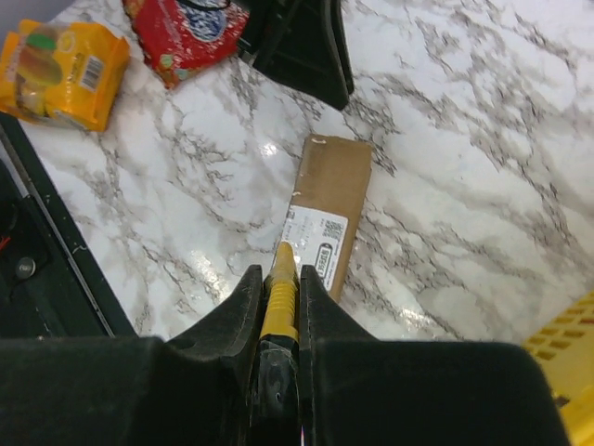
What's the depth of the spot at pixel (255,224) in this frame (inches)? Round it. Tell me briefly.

It's roughly 18 in from the lens.

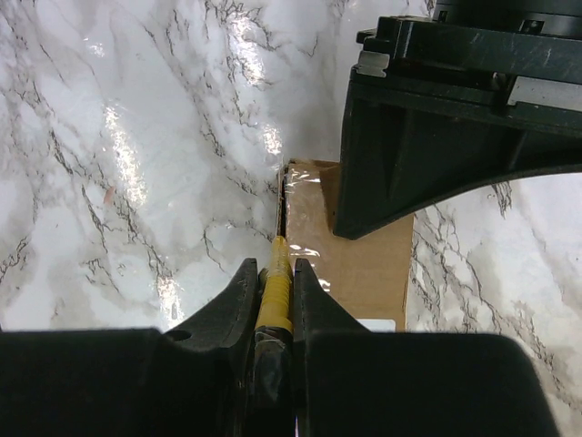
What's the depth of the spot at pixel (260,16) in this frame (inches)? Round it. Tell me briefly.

It's roughly 10 in from the lens.

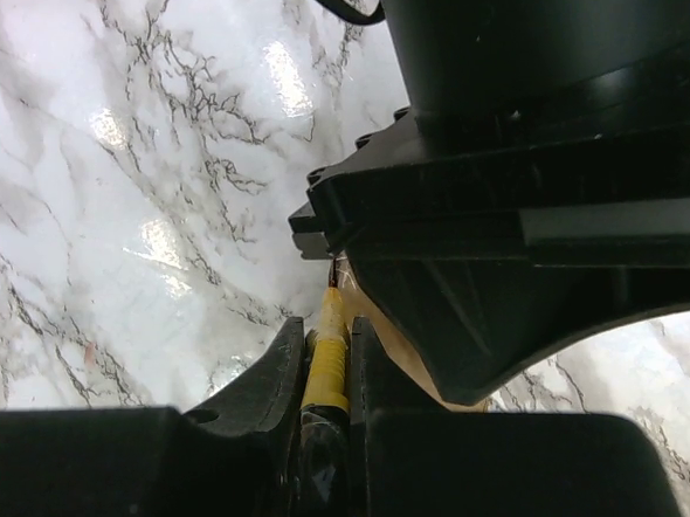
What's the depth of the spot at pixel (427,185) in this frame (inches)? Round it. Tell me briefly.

It's roughly 3 in from the lens.

